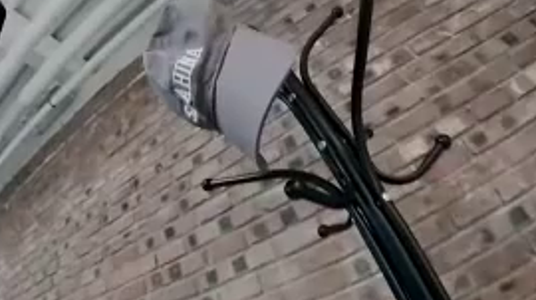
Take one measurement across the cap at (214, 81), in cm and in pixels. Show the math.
Actual size ~ 12.2 cm
Endpoints: (193, 122), (245, 26)
Size in the image = sqrt((245 - 193)**2 + (122 - 26)**2) = 109 px
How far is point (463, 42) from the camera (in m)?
0.65
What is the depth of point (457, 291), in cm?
49.6
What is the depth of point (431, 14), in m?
0.73
